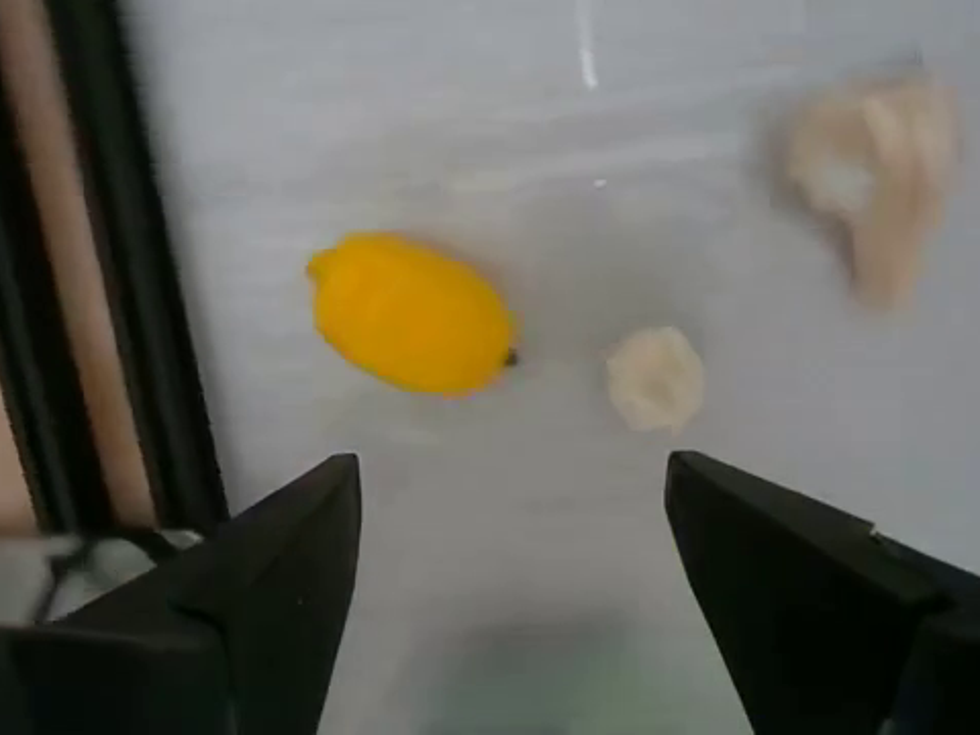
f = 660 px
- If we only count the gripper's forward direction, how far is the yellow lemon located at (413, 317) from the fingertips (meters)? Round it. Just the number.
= 0.11
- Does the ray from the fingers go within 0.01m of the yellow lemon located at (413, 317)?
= no
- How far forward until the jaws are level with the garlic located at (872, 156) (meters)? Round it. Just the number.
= 0.09
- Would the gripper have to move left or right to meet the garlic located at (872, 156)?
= right
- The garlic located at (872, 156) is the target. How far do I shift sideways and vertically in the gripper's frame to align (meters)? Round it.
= right by 0.11 / up by 0.05
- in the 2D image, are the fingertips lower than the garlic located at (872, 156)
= yes
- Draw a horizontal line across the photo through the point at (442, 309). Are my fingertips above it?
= no
